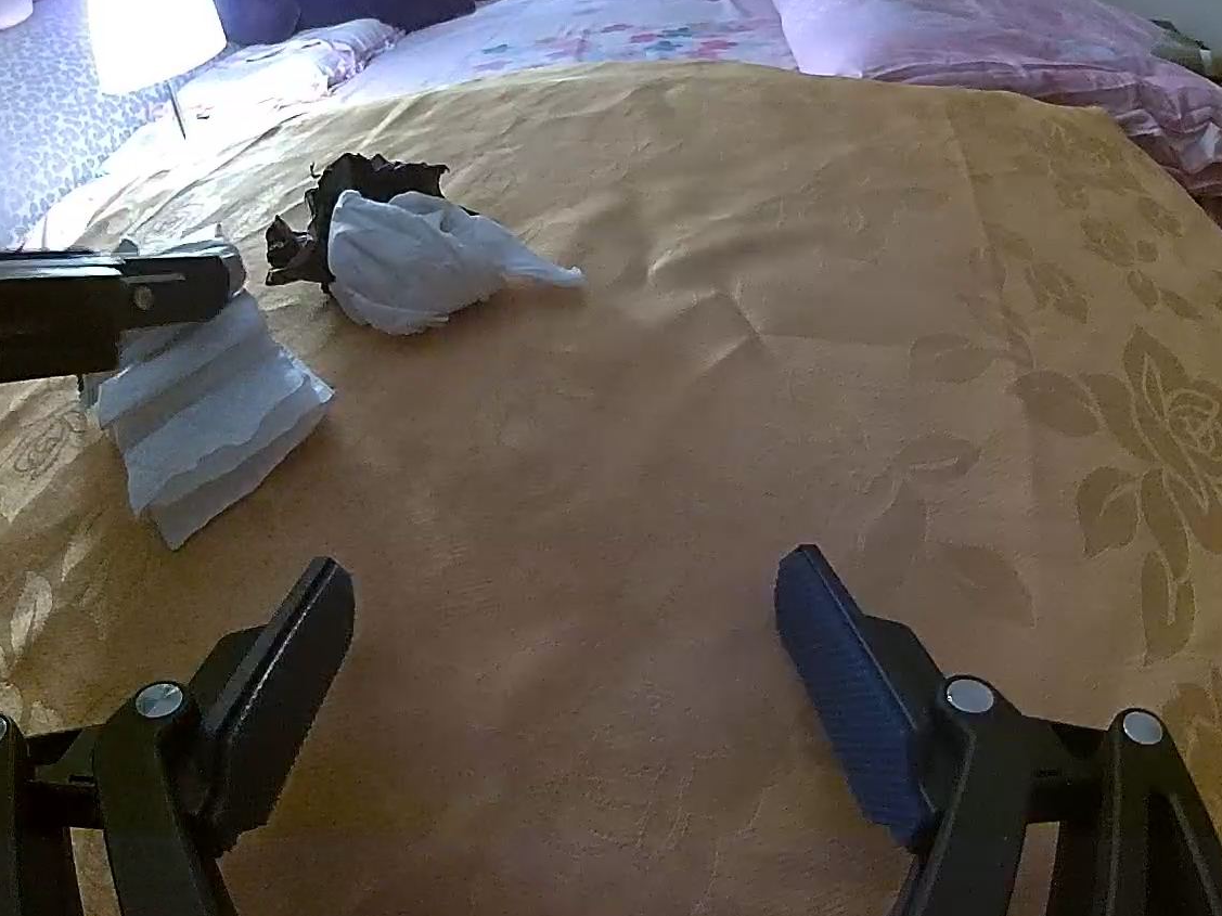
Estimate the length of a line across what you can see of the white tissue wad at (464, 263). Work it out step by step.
True size ≈ 6.6 cm
Edges: (327, 262), (558, 265)
Size in pixels = √((558 - 327)² + (265 - 262)²) = 231 px
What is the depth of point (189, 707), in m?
0.067
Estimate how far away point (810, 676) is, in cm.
9.6
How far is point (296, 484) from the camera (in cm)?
15.3
